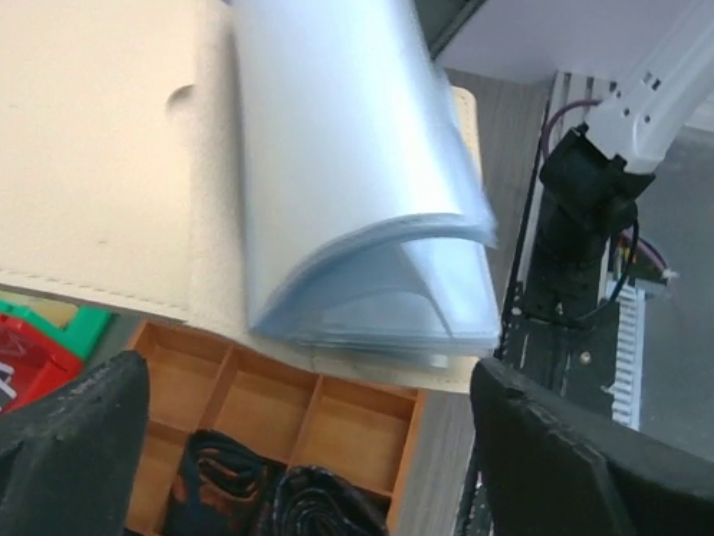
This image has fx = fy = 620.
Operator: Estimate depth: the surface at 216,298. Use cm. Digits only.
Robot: 12.7
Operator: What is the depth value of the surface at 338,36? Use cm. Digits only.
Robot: 13.3
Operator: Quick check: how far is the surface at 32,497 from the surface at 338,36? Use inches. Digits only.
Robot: 4.1
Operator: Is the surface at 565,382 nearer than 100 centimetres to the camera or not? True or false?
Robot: True
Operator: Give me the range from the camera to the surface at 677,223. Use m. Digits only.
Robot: 0.712
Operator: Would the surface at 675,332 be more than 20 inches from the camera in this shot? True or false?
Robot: True
